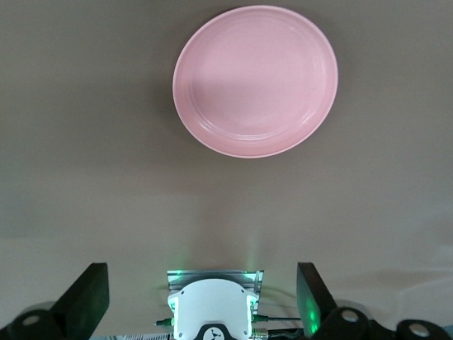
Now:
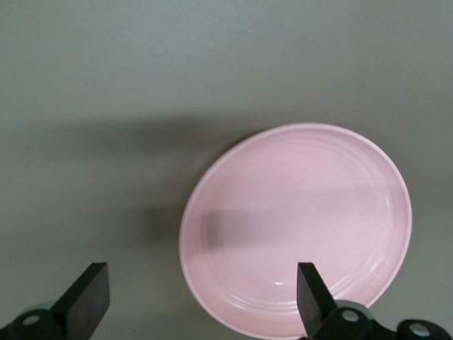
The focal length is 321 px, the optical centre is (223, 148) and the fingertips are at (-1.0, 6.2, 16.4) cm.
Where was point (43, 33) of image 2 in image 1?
out of view
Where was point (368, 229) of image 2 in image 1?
[307, 91]
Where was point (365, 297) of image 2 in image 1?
[297, 138]
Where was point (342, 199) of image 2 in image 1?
[291, 66]
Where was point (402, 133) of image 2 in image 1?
[345, 21]
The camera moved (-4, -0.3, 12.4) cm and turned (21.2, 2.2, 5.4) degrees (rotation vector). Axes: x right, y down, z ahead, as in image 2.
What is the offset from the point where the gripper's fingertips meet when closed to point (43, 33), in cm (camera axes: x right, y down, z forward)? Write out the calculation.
Match in image 1: out of view, so can't triangulate
Depth ≈ 22.9 cm
Right of the camera ≈ -13.0 cm
Down from the camera ≈ -8.3 cm
Offset = (right, down, depth) - fingertips = (-13.0, -8.3, 22.9) - (-1.0, 6.2, 16.4) = (-12.0, -14.5, 6.5) cm
Between the fingers? no
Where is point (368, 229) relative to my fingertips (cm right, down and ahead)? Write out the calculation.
Match in image 1: (307, 91)
Lens distortion: small
With the camera's turn undone = (307, 91) rotated by (-21.2, -2.2, -5.4) degrees = (294, 204)
Shift in x = 294 - 368 = -74 px
Pixels from centre = 294 - 223 = 71 px
Depth = (focal length · move right - pixels from centre · move ahead) / shift = (321 · (-4) - 71 · 12.4) / (-74) = (-1284 - 880.4) / (-74) = -2164.4 / (-74) = 29.2 cm
Right of the camera = (x - centre x) · depth / focal length = (368 - 223) · 29.2 / 321 = 13.2 cm
Down from the camera = (y - centre y) · depth / focal length = (229 - 148) · 29.2 / 321 = 7.4 cm
Offset = (right, down, depth) - fingertips = (13.2, 7.4, 29.2) - (-1.0, 6.2, 16.4) = (14.2, 1.2, 12.8) cm
Between the fingers? no
